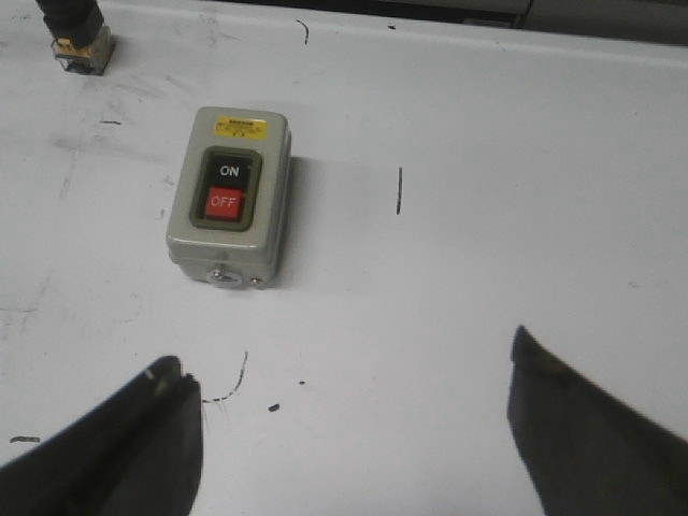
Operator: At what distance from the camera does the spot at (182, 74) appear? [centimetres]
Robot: I'd estimate 40 cm.
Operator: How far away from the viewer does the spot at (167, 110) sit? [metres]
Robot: It's 0.38 m away.
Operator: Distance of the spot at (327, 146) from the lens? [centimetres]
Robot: I'd estimate 38 cm.
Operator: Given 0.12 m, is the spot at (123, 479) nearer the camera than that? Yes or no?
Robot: Yes.
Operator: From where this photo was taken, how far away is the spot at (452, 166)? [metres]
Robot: Roughly 0.37 m from the viewpoint.
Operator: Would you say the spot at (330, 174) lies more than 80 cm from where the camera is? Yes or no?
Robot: No.
